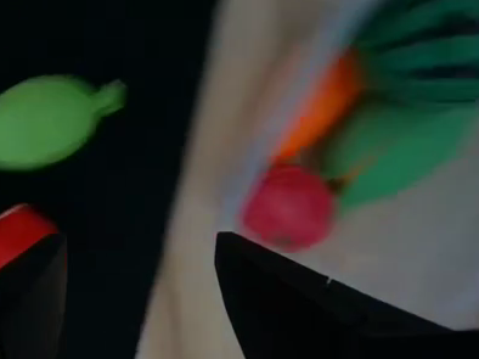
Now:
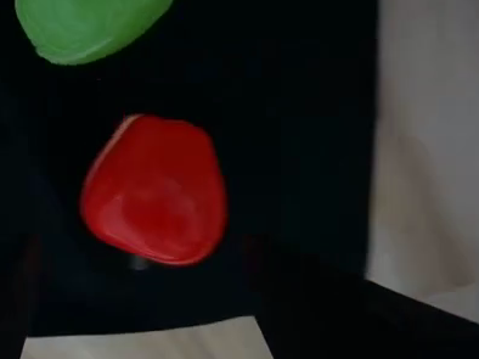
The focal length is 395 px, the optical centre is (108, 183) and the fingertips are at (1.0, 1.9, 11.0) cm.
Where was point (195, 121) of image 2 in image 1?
[55, 217]
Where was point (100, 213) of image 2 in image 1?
out of view
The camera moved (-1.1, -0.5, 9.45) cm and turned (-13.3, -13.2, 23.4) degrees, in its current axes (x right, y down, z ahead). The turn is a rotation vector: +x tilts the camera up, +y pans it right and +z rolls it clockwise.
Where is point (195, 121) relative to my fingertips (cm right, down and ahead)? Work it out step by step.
Same point in image 1: (55, 217)
Lens distortion: small
Corrected for the turn = (55, 217) rotated by (13.3, 13.2, -23.4) degrees = (144, 127)
Disparity in x = 144 - 195 = -51 px
Pixels from centre = 144 - 108 = 36 px
Depth = (focal length × move right - pixels from centre × move ahead) / disparity = (395 × (-1.1) - 36 × 9.45) / (-51) = (-434.5 - 340.2) / (-51) = -774.7 / (-51) = 15.2 cm
Right of the camera = (x - centre x) × depth / focal length = (195 - 108) × 15.2 / 395 = 3.3 cm
Down from the camera = (y - centre y) × depth / focal length = (121 - 183) × 15.2 / 395 = -2.4 cm
From the fingertips = (right, down, depth) - fingertips = (3.3, -2.4, 15.2) - (1.0, 1.9, 11.0) = (2.3, -4.3, 4.2) cm
Between the fingers? no
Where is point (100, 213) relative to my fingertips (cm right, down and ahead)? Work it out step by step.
Same point in image 1: out of view, so can't triangulate
Depth by eye ≈ 14.5 cm
Right of the camera = (x - centre x) × depth / focal length = (100 - 108) × 14.5 / 395 = -0.3 cm
Down from the camera = (y - centre y) × depth / focal length = (213 - 183) × 14.5 / 395 = 1.1 cm
From the fingertips = (right, down, depth) - fingertips = (-0.3, 1.1, 14.5) - (1.0, 1.9, 11.0) = (-1.3, -0.8, 3.5) cm
Between the fingers? no
